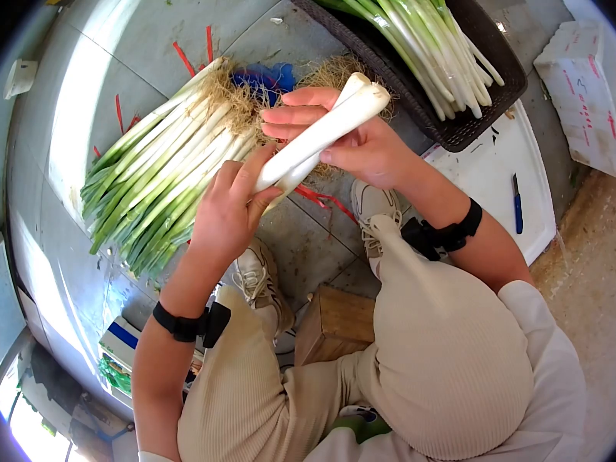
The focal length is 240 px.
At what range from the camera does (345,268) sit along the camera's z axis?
62.7 cm

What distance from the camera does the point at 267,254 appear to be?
0.593 m

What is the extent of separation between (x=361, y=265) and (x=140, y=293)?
2.539 feet

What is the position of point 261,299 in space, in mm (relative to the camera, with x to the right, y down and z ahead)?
(-111, 160, 535)

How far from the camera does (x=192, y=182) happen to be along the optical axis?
1.611 feet

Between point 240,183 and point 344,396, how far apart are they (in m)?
0.393

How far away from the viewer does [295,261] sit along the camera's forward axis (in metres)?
0.625

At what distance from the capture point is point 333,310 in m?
0.564

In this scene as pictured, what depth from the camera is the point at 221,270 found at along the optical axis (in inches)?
10.92

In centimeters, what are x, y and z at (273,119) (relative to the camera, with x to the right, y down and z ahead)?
(-3.5, -10.8, 21.0)

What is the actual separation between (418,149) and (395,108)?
11.0 centimetres

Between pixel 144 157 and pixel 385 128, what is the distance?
0.526 metres

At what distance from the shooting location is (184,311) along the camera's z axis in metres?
0.259

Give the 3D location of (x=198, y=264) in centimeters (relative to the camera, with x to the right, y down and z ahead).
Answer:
(-13.1, 3.9, 26.0)

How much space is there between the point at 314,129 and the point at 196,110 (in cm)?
33.6

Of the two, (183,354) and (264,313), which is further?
(264,313)

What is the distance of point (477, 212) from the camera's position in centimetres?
23.8

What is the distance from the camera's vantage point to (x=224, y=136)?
1.432 feet

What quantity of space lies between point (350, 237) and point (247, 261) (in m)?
0.265
